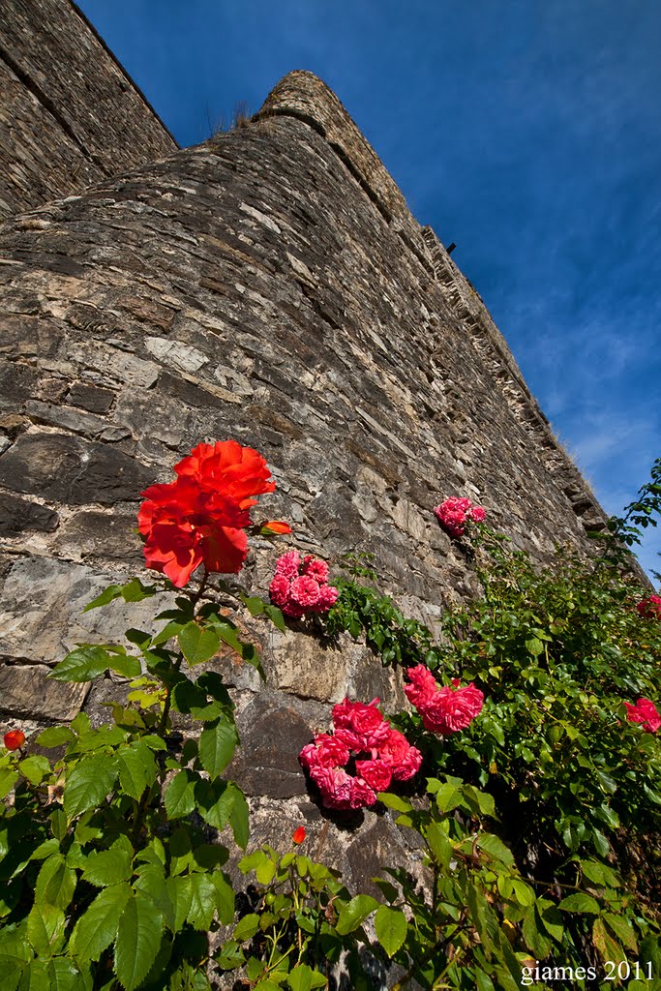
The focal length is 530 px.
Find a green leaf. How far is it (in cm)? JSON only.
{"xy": [88, 784], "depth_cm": 42.0}
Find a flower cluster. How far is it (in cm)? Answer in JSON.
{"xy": [203, 511], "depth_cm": 47.5}
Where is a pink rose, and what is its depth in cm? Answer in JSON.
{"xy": [452, 708], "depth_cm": 78.4}
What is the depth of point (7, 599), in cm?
65.5
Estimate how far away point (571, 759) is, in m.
0.866
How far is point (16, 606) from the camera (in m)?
0.656
